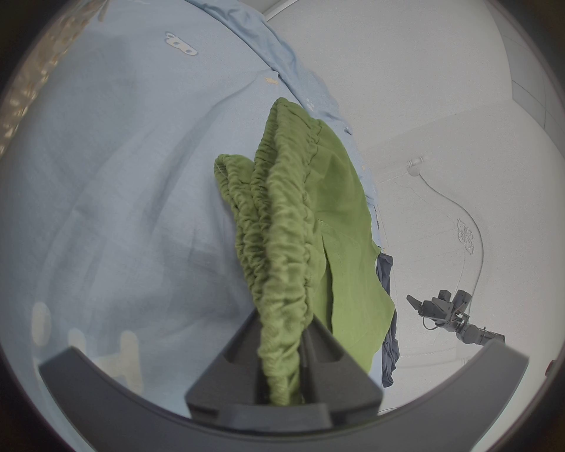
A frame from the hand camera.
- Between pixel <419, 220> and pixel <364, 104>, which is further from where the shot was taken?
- Pixel <364, 104>.
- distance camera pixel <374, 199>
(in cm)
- 72.4 cm.
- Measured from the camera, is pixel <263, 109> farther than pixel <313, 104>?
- No.
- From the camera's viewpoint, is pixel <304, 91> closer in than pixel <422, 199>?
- Yes.
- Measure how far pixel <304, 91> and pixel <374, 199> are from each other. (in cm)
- 62.4 cm.
